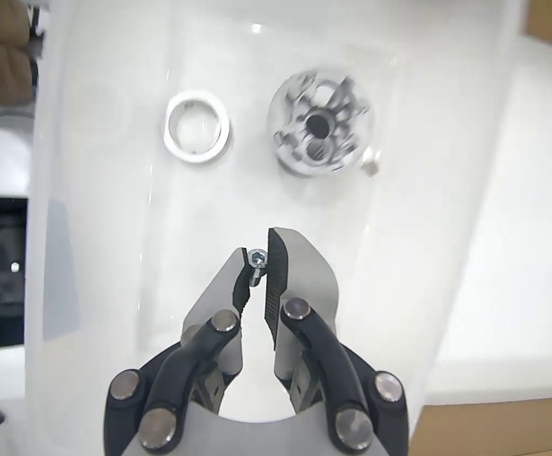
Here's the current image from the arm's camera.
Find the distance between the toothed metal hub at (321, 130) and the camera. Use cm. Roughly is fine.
15cm.
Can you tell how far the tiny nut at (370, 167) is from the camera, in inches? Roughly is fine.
Roughly 8in from the viewpoint.
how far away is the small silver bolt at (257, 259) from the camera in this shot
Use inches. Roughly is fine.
Its depth is about 5in.
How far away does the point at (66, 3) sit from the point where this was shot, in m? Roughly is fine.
Around 0.19m.
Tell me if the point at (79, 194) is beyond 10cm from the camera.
yes
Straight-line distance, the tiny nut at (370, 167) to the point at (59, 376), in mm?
Approximately 318mm.
